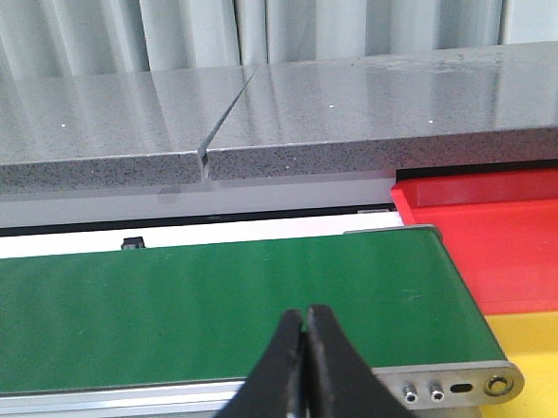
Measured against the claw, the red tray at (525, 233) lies right.
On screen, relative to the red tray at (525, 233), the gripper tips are lower.
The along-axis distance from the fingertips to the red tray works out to 14 inches.
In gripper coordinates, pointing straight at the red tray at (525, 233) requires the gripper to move down.
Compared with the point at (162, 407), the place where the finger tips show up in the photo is higher.
